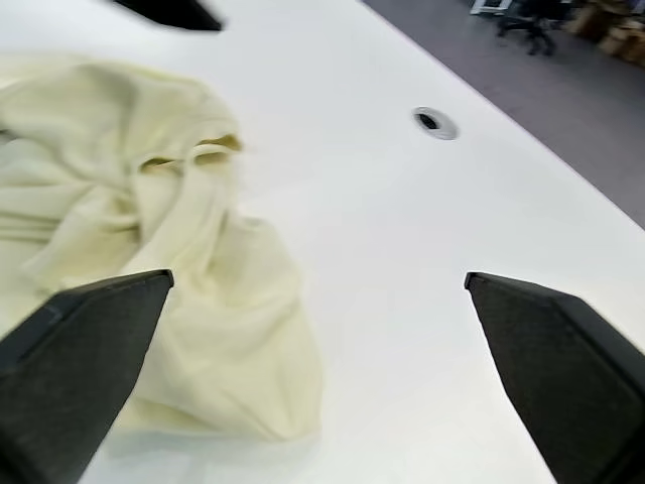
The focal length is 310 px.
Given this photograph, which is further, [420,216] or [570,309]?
[420,216]

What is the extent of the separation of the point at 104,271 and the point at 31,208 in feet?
0.185

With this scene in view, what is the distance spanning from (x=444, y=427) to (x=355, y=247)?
12.8 centimetres

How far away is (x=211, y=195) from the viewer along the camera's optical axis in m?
0.204

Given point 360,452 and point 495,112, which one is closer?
point 360,452

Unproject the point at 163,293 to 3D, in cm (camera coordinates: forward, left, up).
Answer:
(9.6, 5.0, -1.1)

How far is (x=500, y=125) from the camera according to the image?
15.62 inches

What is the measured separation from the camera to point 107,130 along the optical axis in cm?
21.4

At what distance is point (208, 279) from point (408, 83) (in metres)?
0.371

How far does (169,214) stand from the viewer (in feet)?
0.611

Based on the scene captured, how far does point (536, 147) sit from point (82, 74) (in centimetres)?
47.6

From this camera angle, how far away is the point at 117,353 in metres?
0.074

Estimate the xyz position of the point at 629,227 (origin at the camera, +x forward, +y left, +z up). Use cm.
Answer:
(34.5, -35.1, 3.7)

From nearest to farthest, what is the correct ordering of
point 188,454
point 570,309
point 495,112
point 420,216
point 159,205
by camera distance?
point 570,309, point 188,454, point 159,205, point 420,216, point 495,112

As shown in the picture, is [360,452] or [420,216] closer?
[360,452]

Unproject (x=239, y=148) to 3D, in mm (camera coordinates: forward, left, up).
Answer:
(253, 68, 92)

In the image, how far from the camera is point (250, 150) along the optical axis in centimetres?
26.0

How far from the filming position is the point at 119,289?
0.075 m

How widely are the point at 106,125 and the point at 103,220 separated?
0.282 ft

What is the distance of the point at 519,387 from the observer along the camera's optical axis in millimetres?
74

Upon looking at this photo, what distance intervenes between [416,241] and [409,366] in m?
0.104

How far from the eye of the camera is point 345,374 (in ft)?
0.590

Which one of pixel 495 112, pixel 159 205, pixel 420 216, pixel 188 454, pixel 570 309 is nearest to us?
pixel 570 309
